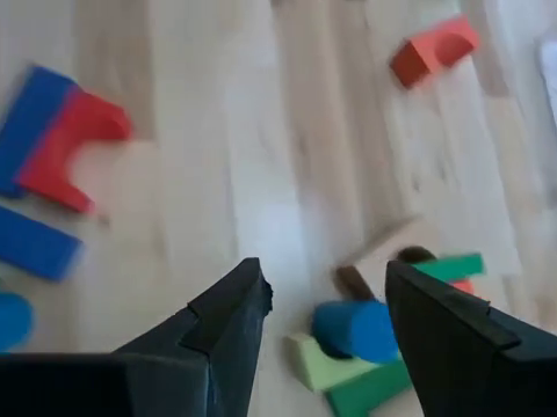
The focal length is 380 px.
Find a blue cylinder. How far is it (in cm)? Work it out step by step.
Position in the image: (352, 324)
Edge pixels: (355, 301), (355, 356)
Size in the image = 356 - 301 = 55 px
Actual size ≈ 2.7 cm
Distance from the camera = focal length * actual size / size in the image = 380 * 2.7 / 55 = 18.7 cm
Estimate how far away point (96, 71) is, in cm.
23.9
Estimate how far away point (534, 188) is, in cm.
31.5
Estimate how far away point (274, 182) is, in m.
0.256
